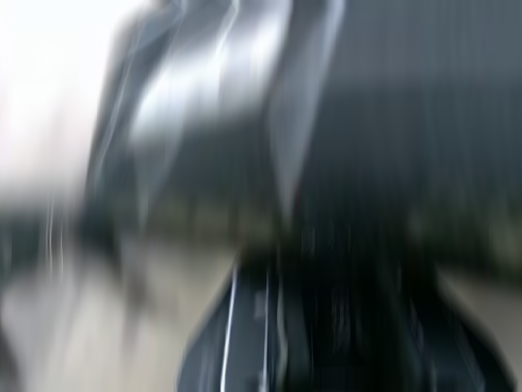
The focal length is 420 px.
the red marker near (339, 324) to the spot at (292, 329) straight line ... 1.3 cm
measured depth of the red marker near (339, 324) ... 7.2 cm
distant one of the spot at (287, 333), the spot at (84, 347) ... The spot at (84, 347)
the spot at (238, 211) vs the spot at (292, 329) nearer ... The spot at (292, 329)
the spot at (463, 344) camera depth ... 5.9 cm
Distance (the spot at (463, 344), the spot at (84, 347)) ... 23.2 cm
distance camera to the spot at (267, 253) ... 7.9 cm
